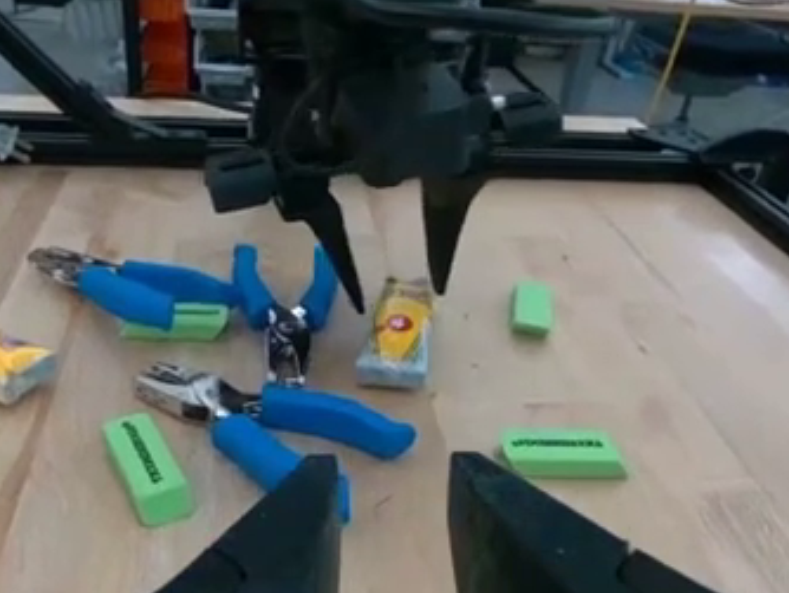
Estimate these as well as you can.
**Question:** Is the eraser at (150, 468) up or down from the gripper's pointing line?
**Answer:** The gripper should go down.

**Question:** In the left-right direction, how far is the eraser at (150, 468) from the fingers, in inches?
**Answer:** Should be 3 inches to the left.

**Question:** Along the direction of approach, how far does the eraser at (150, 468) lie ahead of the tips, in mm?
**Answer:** 187 millimeters forward.

